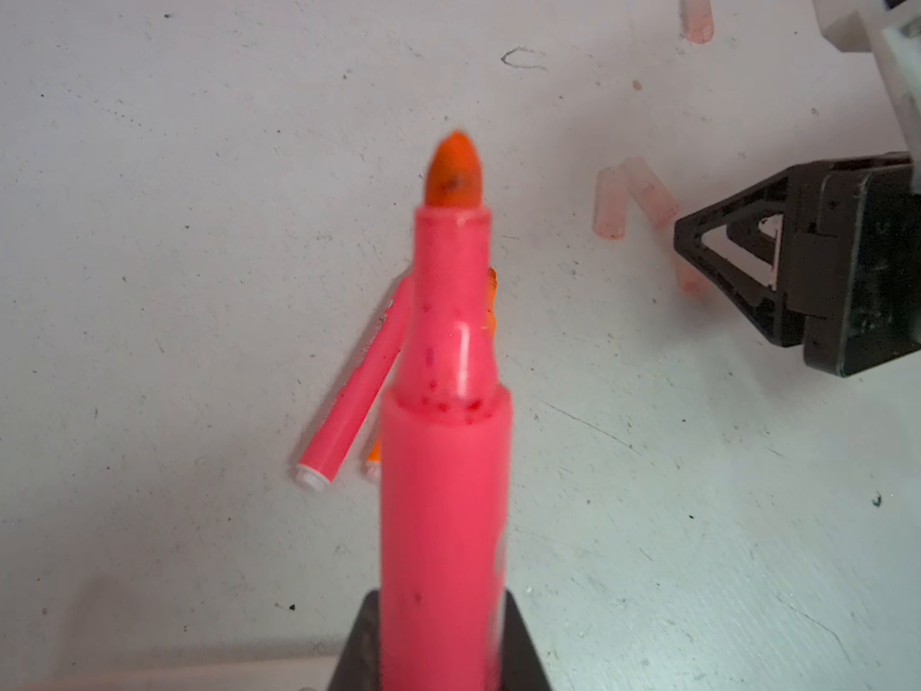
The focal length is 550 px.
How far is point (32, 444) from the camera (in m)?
0.22
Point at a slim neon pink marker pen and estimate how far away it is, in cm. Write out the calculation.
Location: (445, 401)
Edge pixels: (383, 473), (509, 475)
Apparent size = √((509 − 383)² + (475 − 473)²) = 126 px
True size ≈ 1.3 cm
Depth = focal length × true size / apparent size = 550 × 1.3 / 126 = 5.7 cm
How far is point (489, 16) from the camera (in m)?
0.36
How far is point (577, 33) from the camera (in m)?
0.37
